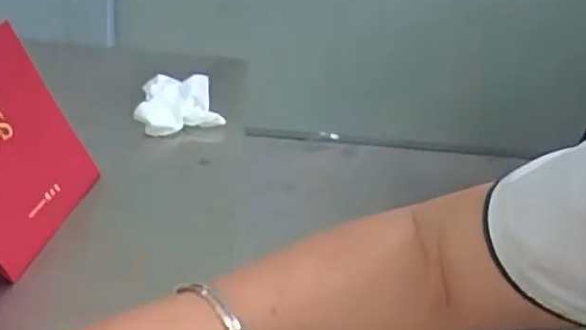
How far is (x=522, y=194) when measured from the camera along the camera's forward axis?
0.995ft

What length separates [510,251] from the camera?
0.298 metres

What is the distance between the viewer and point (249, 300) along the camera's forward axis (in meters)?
0.287

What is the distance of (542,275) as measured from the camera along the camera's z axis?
291mm

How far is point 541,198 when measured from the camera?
0.966 ft

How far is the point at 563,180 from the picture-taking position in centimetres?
29.1

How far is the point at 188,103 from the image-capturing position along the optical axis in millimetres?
588

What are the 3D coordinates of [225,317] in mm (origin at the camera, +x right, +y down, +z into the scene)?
(-32, 70, 274)

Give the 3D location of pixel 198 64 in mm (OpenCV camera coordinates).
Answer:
(-125, -127, 776)

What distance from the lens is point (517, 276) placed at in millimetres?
300

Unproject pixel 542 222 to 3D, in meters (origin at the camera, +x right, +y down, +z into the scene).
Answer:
(0.105, 0.026, 0.288)

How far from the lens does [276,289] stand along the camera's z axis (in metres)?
0.296
